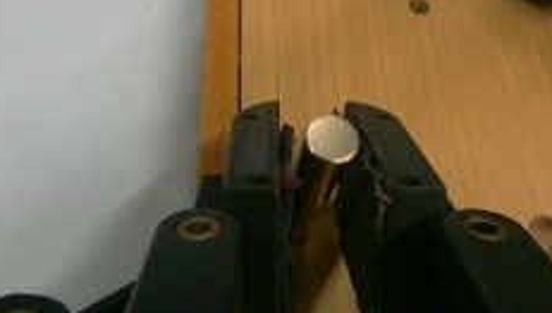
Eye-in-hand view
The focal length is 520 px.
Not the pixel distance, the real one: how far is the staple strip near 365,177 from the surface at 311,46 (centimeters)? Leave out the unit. No staple strip visible.
Locate a small metal peg with one point. 328,142
I need to know if the surface at 178,87 is closer than 30 cm to the camera. Yes.
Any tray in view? No.
